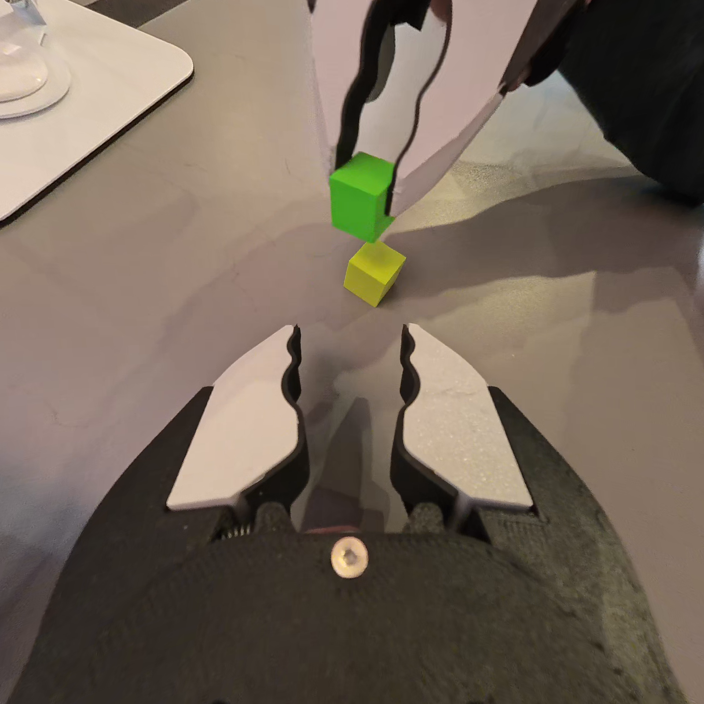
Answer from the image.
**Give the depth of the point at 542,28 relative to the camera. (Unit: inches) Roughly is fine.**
Approximately 3 inches

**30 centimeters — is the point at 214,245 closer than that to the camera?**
Yep

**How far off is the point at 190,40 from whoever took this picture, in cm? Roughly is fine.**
Approximately 26 centimeters

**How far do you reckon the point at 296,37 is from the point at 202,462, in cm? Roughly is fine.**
Approximately 40 centimeters

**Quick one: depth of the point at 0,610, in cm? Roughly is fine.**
Approximately 11 centimeters

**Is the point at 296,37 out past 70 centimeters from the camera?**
Nope

